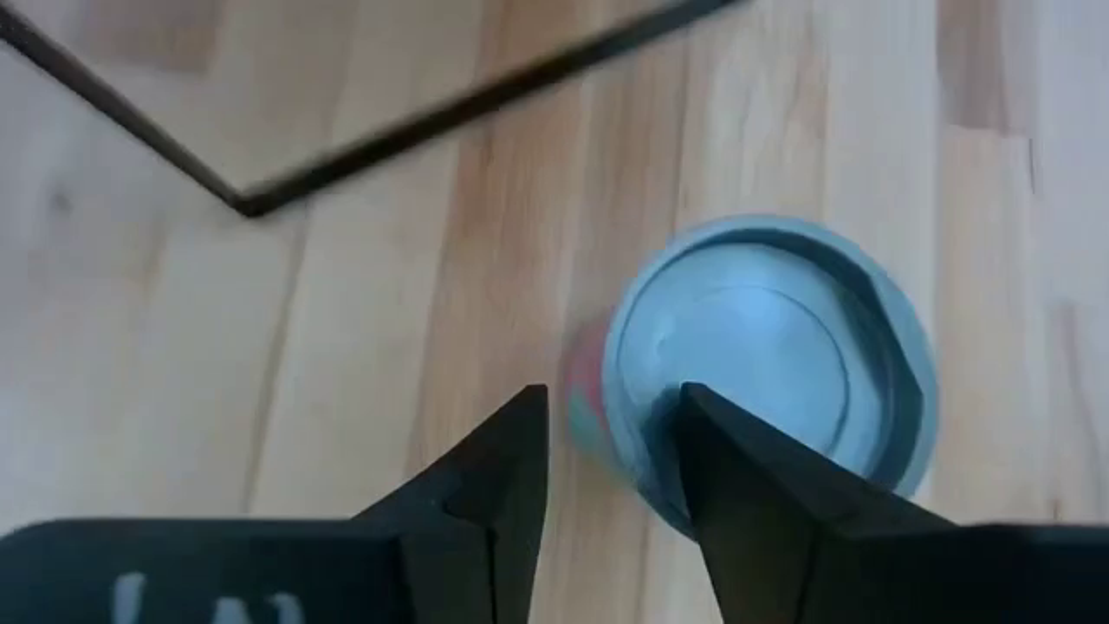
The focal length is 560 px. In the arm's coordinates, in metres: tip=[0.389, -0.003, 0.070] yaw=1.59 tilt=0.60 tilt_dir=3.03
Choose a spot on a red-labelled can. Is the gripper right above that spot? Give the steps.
Red-labelled can: pixel (763, 373)
Where the gripper would land: (621, 408)
Error right in the image: about 0.027 m
Error up in the image: about 0.007 m
Image right, in the arm's axes = (cos(yaw), sin(yaw)) = (cos(1.59), sin(1.59)) = (-0.019, 1.000)
Image up, in the arm's axes = (-sin(yaw), cos(yaw)) = (-1.000, -0.019)
Move = error right * image right + error up * image up = 0.027 * (-0.019, 1.000) + 0.007 * (-1.000, -0.019) = (-0.008, 0.027) m
Goal = tip + move = (0.389, -0.003) + (-0.008, 0.027) = (0.381, 0.024) m
Length of the move = sqrt((-0.008)^2 + 0.027^2) = 0.028 m
Lined up (within 0.02 m)? 0.028 >= 0.02, so no
